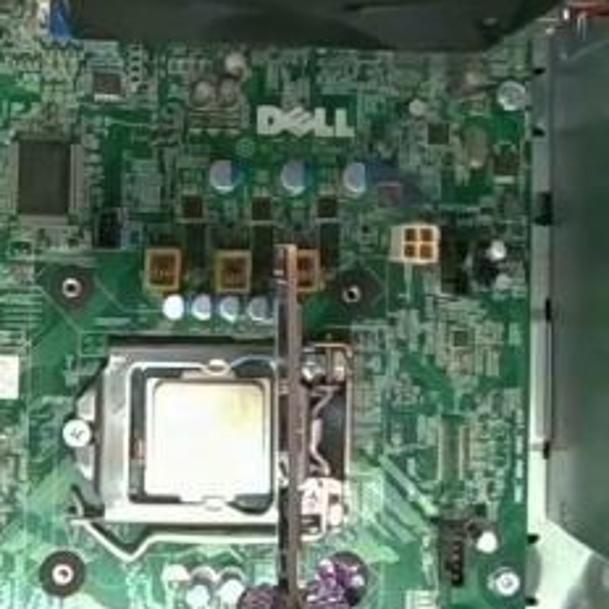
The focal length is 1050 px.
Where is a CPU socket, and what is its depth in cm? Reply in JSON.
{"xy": [182, 416], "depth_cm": 27.1}
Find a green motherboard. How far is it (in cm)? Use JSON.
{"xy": [48, 221], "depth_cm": 27.7}
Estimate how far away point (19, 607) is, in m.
0.27
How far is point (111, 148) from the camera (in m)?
0.28
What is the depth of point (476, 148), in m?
0.28
